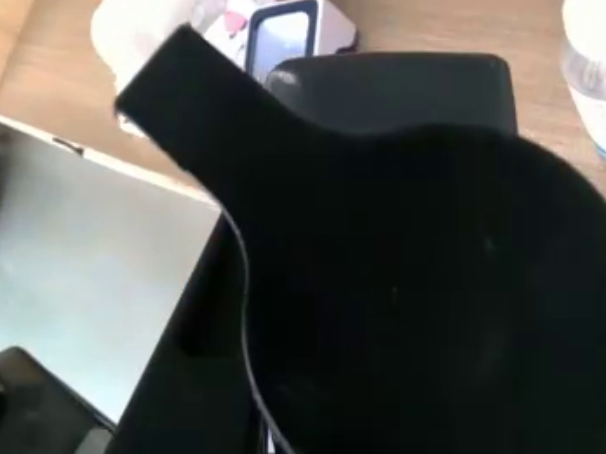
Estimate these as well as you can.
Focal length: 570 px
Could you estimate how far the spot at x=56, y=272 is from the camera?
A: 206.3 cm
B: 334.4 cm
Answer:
A
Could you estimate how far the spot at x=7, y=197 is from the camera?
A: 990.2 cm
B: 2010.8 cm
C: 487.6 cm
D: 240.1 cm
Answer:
D
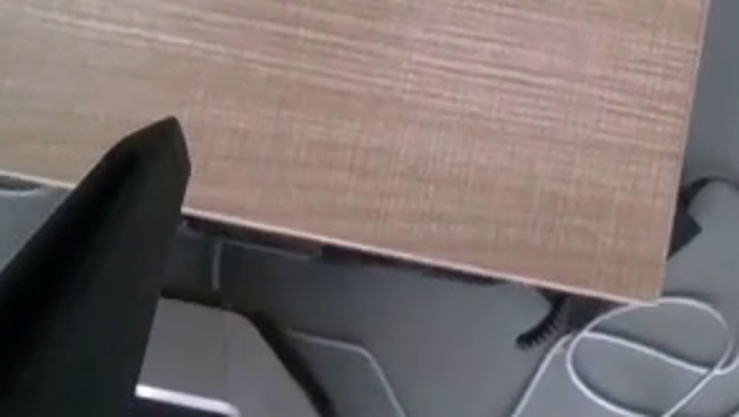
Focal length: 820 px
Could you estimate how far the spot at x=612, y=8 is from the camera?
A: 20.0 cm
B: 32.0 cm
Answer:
B
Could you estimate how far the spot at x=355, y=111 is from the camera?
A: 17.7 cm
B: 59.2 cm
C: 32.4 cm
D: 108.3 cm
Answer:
C
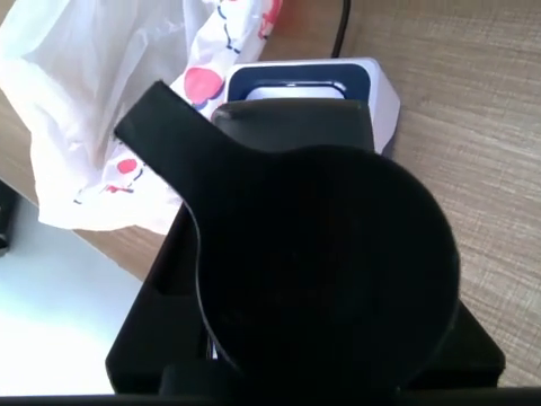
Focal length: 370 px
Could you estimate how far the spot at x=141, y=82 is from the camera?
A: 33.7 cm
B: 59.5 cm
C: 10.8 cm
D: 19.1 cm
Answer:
A
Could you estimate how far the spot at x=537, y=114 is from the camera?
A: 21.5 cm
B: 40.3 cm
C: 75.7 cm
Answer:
A
